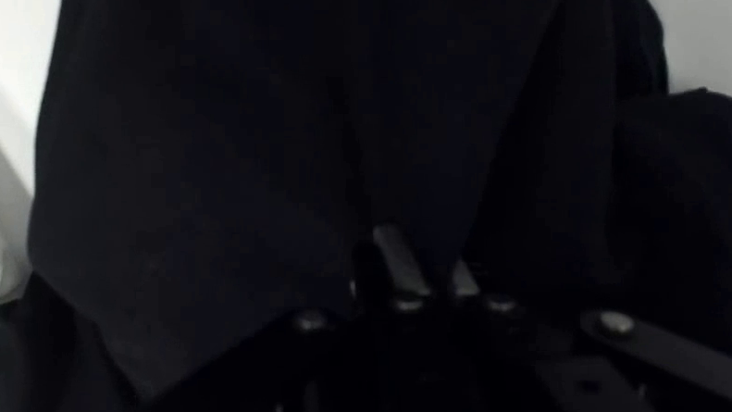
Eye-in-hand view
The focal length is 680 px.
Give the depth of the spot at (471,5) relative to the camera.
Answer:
176 mm.
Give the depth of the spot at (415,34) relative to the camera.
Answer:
177 mm.
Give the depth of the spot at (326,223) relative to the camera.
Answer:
191 mm.
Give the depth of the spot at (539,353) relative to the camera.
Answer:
116 mm.
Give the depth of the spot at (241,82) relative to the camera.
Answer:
194 mm.
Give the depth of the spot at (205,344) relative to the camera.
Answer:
199 mm.
